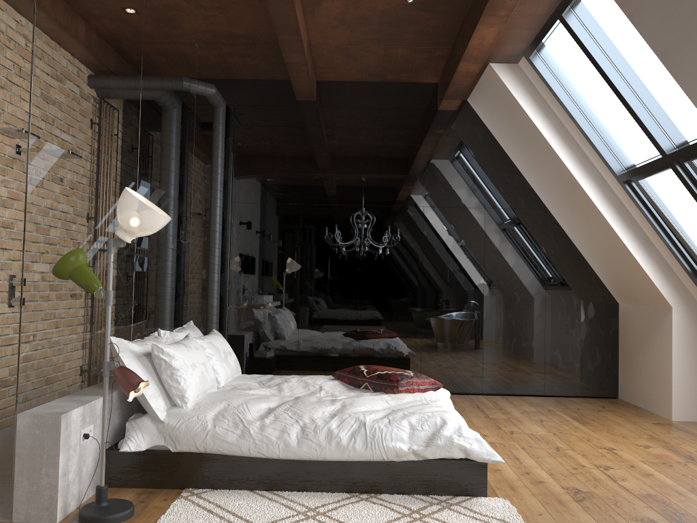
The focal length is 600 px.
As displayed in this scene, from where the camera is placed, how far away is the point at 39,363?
298 centimetres

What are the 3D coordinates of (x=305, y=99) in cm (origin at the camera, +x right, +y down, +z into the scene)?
(-47, -176, 658)

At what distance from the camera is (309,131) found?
21.6 ft

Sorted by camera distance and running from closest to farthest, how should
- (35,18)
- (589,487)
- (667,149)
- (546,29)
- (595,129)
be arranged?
(35,18) < (589,487) < (667,149) < (546,29) < (595,129)

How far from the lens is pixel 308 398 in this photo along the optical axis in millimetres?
3811

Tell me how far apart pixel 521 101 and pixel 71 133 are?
3858 millimetres

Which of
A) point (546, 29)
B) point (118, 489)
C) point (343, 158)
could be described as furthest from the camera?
point (343, 158)

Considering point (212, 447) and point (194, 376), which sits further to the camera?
point (194, 376)

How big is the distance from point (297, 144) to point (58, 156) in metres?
3.66

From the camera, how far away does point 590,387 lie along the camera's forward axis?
6.44 m

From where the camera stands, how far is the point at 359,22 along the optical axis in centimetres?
512

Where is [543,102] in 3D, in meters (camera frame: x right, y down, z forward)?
(1.77, -1.44, 5.47)

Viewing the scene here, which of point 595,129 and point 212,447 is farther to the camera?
point 595,129

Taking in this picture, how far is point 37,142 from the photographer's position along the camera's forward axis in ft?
9.60

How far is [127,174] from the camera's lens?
407 cm

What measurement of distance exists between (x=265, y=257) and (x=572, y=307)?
11.0 ft

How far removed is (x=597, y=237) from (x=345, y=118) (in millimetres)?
2884

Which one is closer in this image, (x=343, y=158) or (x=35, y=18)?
(x=35, y=18)

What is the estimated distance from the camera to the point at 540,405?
5.91m

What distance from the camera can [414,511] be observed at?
9.87 feet

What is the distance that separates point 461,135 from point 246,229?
2554 millimetres

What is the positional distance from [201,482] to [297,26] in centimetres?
339

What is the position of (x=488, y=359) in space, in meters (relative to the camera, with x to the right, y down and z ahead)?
(1.50, 1.05, 6.47)
